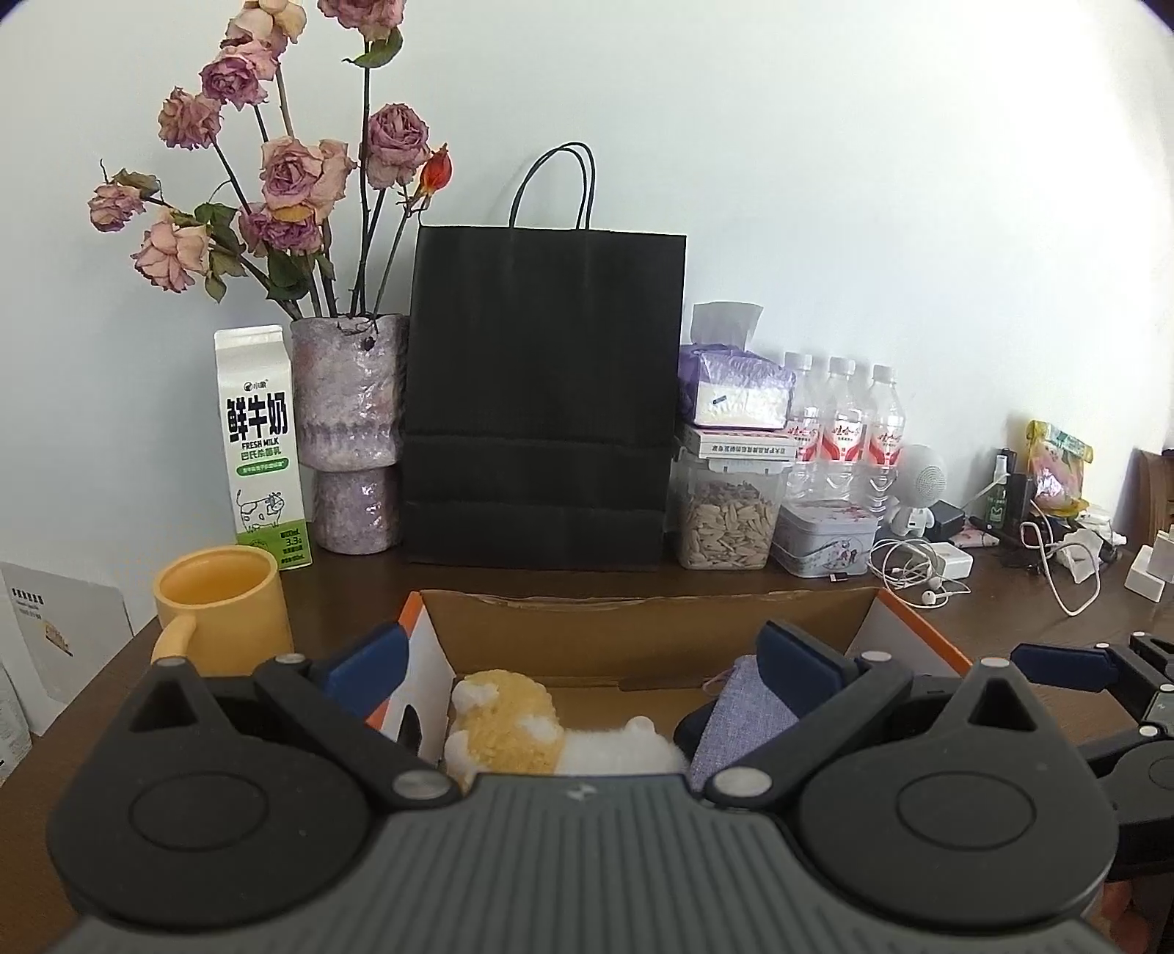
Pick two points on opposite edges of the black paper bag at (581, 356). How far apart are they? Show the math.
Actual size: about 24.7 cm
Edges: (409, 347), (675, 362)
Apparent size = sqrt((675 - 409)^2 + (362 - 347)^2) = 266 px
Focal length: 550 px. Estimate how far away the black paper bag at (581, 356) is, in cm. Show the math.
Distance from the camera = focal length * actual size / apparent size = 550 * 24.7 / 266 = 51.1 cm
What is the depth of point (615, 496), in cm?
52.5
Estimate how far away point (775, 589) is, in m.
0.520
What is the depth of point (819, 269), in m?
0.582
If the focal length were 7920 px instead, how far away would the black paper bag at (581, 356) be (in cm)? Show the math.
Distance from the camera = focal length * actual size / apparent size = 7920 * 24.7 / 266 = 735.4 cm
